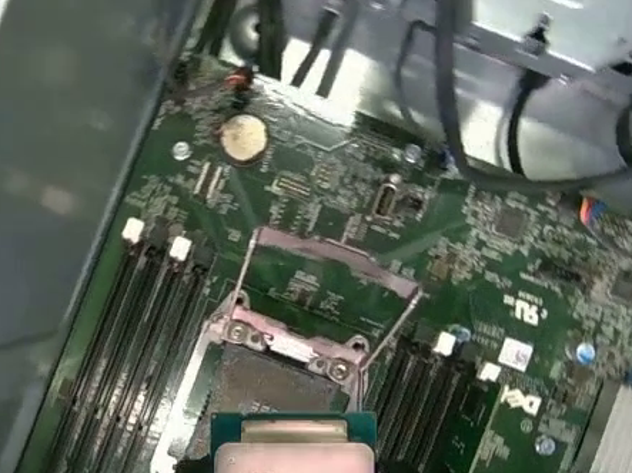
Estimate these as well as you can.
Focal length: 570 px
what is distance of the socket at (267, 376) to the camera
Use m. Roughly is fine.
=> Around 0.24 m
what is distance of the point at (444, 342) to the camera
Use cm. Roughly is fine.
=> Around 24 cm
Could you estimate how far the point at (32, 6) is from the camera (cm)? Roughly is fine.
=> Around 13 cm
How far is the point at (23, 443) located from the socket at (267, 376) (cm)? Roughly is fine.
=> Around 11 cm
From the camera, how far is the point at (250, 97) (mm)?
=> Around 253 mm
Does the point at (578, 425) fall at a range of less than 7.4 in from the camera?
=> No
